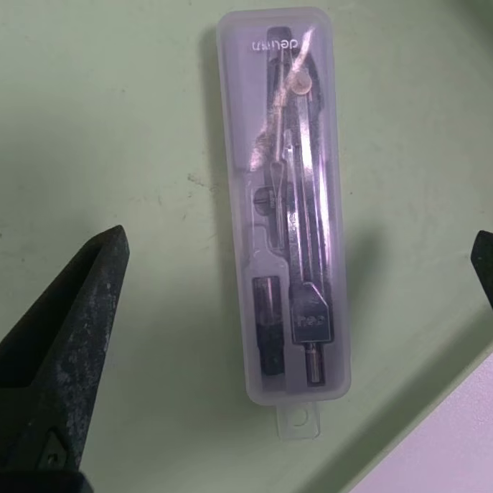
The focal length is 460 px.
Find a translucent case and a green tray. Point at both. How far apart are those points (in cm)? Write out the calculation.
Translucent case: at (274, 41), depth ≈ 14.2 cm
Green tray: at (16, 117), depth ≈ 15.4 cm
Gap across the image ≈ 8.8 cm
Depth gap = 15.4 - 14.2 = 1.2 cm
Distance = √(gap across the image² + depth gap²) = √(8.8² + 1.2²) = 8.9 cm
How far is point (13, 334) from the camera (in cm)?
8.4
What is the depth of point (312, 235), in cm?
15.0
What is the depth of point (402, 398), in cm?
17.1
